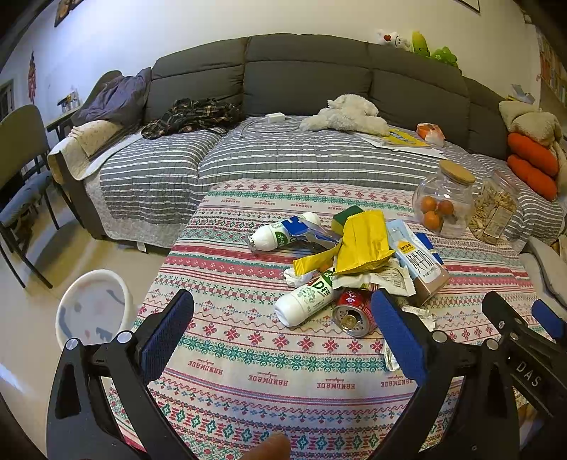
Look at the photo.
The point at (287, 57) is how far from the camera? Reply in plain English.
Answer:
The camera is separated from the point at (287, 57) by 75.9 cm.
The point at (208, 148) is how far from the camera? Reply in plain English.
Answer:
The camera is separated from the point at (208, 148) by 62.1 cm.
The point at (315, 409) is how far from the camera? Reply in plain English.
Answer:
The camera is separated from the point at (315, 409) by 16.2 cm.
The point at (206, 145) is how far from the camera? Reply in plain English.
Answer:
The camera is separated from the point at (206, 145) by 62.2 cm.
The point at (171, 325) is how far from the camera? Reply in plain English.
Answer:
The camera is separated from the point at (171, 325) by 8.0 cm.
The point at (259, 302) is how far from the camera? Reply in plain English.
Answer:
The camera is separated from the point at (259, 302) by 26.6 cm.
